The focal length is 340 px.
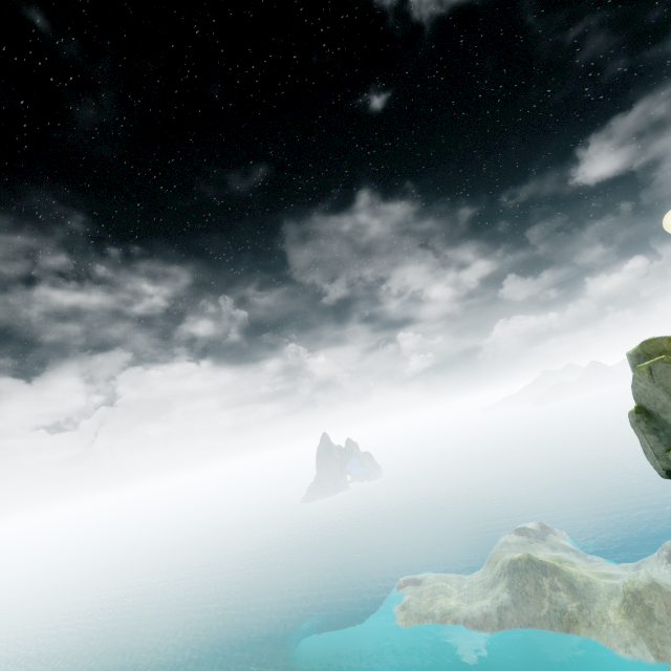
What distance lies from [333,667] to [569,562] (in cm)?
4217

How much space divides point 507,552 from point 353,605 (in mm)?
39820

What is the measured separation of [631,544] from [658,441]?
92800 mm

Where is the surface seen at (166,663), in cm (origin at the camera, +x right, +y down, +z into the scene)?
(-3880, 7507, 7688)

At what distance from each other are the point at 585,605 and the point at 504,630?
11.1 m

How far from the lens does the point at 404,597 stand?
61.7m

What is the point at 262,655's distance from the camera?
2527 inches

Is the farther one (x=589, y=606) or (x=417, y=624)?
(x=417, y=624)

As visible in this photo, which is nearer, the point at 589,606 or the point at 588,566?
the point at 589,606

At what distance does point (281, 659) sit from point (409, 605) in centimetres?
2625

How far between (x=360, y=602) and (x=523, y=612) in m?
44.5

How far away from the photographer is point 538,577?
48.5 meters

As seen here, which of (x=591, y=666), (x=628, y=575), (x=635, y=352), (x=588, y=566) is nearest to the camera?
(x=635, y=352)

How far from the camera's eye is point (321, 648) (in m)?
57.1

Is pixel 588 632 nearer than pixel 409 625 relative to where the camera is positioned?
Yes

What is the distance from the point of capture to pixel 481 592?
55344mm

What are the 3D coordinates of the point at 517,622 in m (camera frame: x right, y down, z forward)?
(25.30, 39.88, 46.66)

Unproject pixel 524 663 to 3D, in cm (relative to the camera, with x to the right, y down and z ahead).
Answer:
(2418, 4187, 4288)

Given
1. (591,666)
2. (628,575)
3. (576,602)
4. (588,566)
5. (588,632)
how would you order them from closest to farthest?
1. (591,666)
2. (588,632)
3. (576,602)
4. (628,575)
5. (588,566)

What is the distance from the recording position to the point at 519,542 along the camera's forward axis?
206ft

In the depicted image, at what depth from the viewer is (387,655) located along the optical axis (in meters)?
50.1

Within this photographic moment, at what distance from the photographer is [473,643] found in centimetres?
4716

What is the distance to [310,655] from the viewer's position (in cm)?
5684
